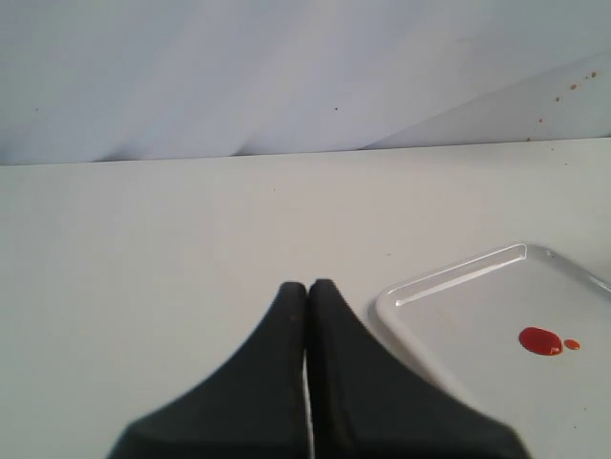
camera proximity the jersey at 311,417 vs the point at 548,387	Not found
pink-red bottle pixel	No pink-red bottle visible
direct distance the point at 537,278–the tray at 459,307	9 centimeters
